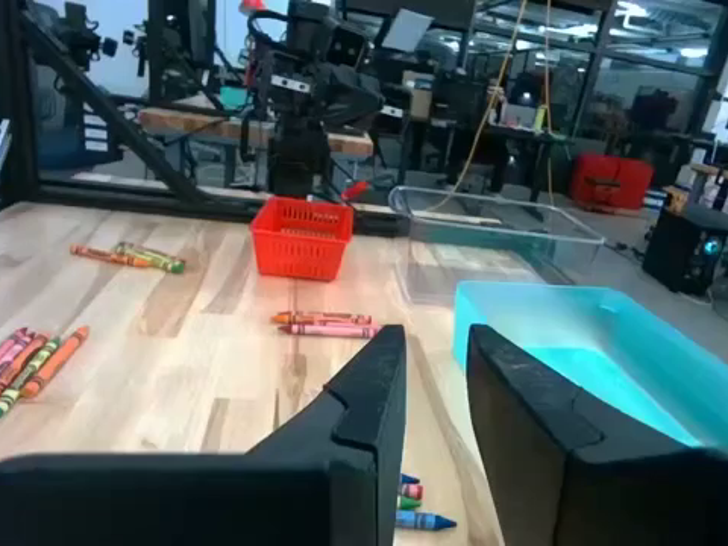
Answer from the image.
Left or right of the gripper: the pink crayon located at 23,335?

Left.

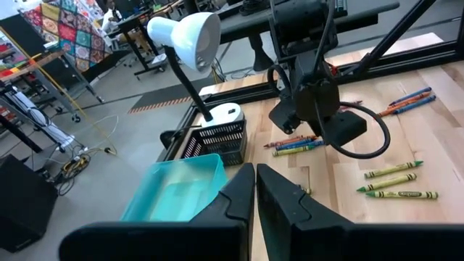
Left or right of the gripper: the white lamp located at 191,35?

Left.

